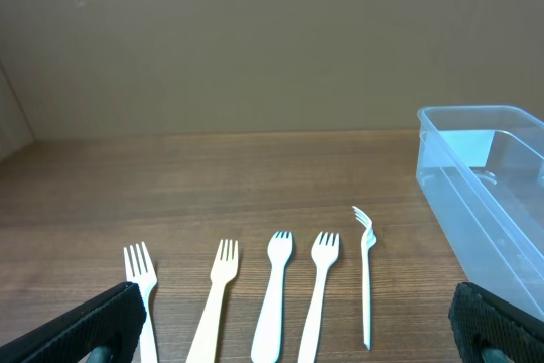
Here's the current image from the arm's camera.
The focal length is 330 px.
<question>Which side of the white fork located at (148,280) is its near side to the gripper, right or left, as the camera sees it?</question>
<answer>Right</answer>
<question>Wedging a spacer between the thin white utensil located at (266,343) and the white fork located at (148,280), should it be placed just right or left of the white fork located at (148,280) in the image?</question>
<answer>Right</answer>
